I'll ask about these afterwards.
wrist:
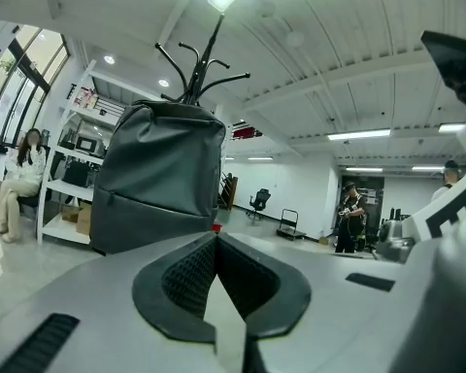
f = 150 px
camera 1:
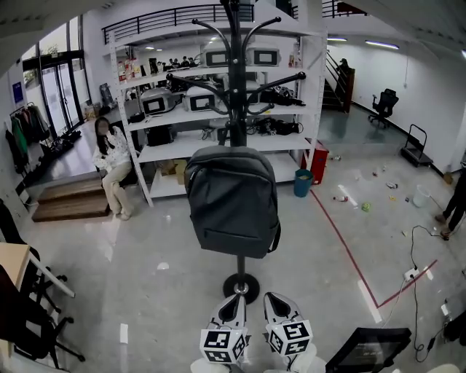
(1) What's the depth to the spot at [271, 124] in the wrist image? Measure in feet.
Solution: 11.3
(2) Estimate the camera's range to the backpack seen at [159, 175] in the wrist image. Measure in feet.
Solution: 1.0
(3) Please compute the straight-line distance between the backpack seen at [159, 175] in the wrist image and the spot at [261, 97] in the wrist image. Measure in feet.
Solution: 8.9
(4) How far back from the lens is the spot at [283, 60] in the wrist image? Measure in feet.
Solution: 5.0
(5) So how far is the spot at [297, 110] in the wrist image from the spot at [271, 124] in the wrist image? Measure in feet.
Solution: 3.0
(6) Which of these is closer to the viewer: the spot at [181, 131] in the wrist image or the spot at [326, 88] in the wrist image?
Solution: spot at [181, 131] in the wrist image
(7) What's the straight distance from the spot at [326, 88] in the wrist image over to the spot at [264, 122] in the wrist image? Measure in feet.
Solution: 5.9
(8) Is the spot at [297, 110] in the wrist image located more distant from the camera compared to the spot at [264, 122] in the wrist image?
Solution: No
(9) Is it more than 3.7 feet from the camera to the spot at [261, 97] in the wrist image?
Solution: Yes
